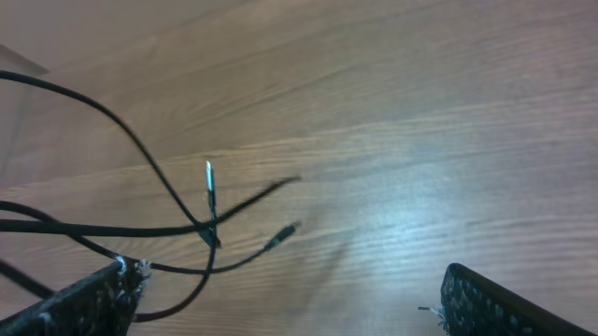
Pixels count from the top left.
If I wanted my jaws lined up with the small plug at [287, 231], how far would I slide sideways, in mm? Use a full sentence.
To line the gripper up with the small plug at [287, 231], it needs to move 17 mm to the left.
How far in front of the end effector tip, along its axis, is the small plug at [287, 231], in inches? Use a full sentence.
The remaining forward travel before the fingers are even with the small plug at [287, 231] is 12.8 in.
